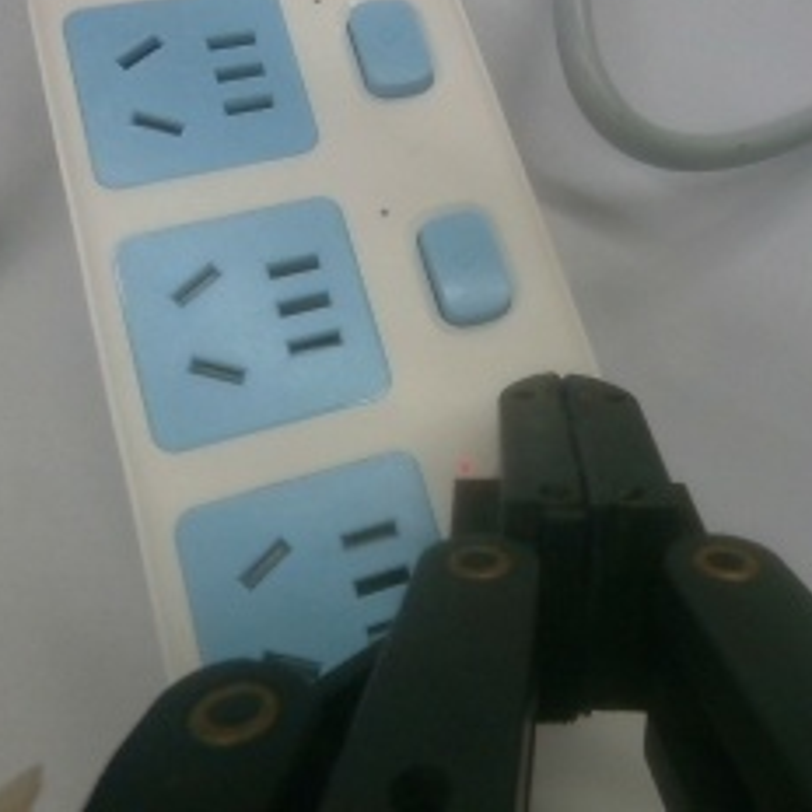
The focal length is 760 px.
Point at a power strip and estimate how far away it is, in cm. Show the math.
Location: (327, 281)
Edge pixels: (96, 340), (547, 242)
Span in pixels = √((547 - 96)² + (340 - 242)²) = 462 px
Real span ≈ 6.8 cm
Distance = focal length × real span / span in pixels = 760 × 6.8 / 462 = 11.2 cm
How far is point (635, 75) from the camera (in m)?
0.169
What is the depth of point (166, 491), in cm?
10.2
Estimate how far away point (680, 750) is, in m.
0.071
